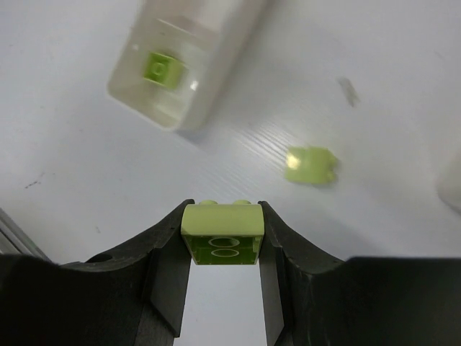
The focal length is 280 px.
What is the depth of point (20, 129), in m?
0.40
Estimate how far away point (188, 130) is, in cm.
32.7
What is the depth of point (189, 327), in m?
0.32
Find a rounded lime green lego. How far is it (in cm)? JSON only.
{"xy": [311, 165], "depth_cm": 25.0}
